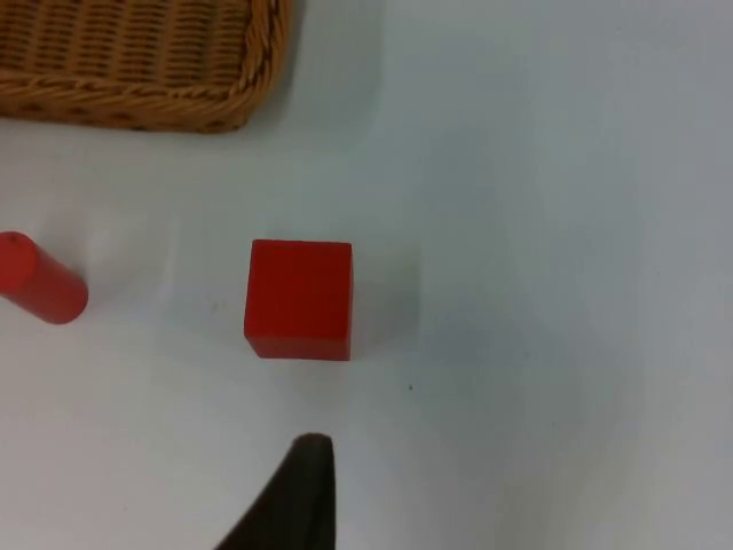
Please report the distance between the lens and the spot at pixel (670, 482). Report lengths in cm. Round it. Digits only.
35

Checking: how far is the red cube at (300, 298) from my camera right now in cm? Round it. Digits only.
32

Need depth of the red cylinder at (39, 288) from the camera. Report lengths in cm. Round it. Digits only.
33

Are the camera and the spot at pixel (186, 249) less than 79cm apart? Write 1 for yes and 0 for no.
1

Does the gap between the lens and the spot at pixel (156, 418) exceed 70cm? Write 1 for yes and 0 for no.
0

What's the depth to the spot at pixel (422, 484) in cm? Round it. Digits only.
35

